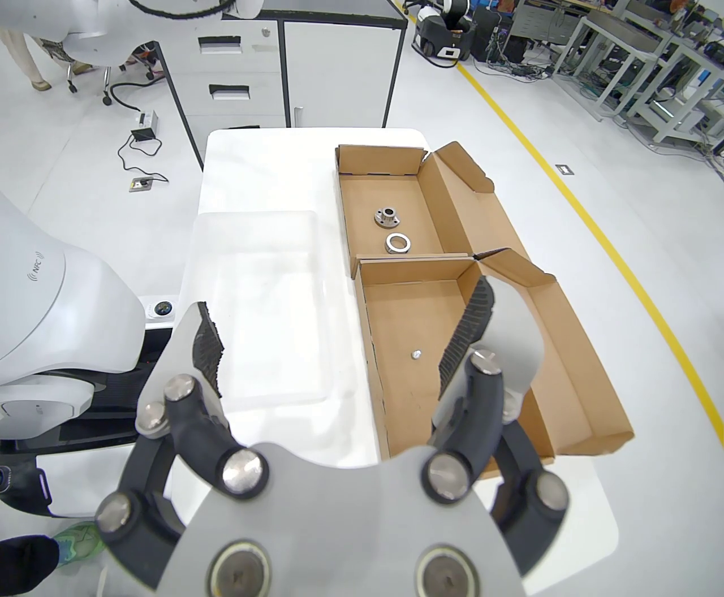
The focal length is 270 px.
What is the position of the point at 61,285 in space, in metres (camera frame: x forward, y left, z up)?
(0.344, 0.380, 0.003)

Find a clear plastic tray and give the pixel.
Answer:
(261, 306)

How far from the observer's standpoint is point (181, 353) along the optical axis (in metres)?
0.09

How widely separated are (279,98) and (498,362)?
1.13 m

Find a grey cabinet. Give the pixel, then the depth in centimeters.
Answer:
[281, 62], 83.7 centimeters

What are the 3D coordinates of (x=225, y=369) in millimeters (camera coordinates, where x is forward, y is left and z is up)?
(407, 185, -121)

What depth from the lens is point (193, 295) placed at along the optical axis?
1.506ft

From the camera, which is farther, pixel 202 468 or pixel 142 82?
pixel 142 82

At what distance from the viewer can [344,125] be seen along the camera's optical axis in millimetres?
1033

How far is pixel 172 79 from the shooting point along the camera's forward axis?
33.07 inches

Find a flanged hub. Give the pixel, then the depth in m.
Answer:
(387, 217), 0.576 m

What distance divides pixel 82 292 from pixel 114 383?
0.39 m

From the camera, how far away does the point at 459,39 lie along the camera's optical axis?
283.1cm

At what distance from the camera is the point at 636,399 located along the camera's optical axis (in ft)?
3.83

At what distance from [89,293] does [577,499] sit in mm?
772

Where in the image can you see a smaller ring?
[398, 242]

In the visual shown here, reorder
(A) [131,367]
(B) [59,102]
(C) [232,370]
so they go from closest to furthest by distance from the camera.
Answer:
(C) [232,370] < (A) [131,367] < (B) [59,102]

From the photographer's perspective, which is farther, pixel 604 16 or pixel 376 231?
pixel 604 16

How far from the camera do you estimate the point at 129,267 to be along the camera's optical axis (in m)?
1.30

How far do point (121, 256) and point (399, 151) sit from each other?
1.43 metres

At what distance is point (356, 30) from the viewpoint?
0.78 metres
